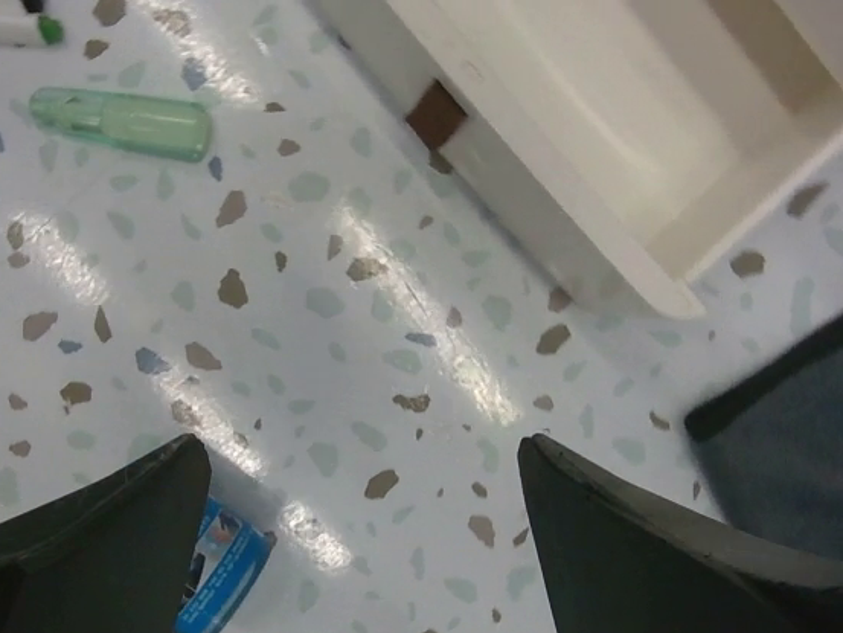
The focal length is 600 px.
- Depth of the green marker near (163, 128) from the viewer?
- 28.9 centimetres
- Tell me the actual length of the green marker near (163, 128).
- 8.7 centimetres
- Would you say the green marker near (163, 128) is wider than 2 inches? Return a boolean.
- false
